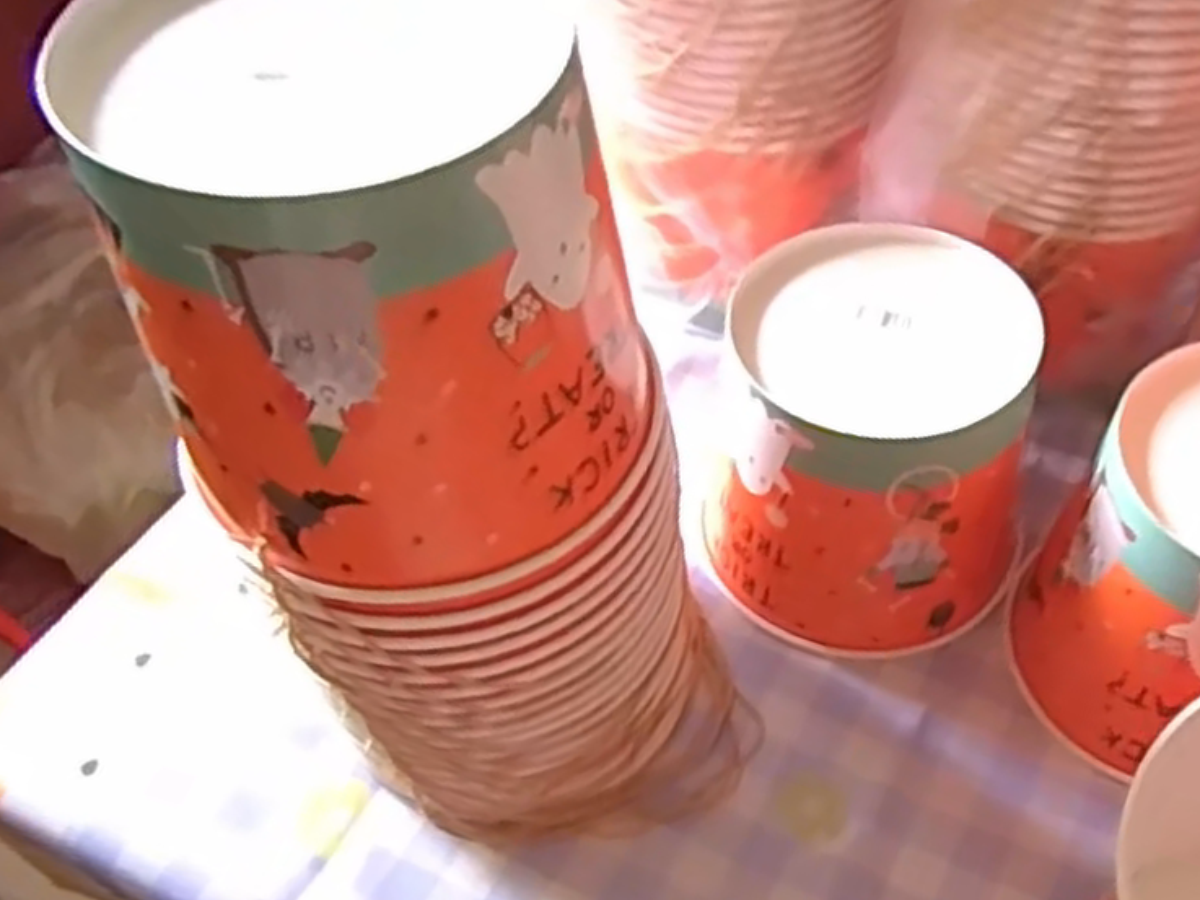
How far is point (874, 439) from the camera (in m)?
0.455
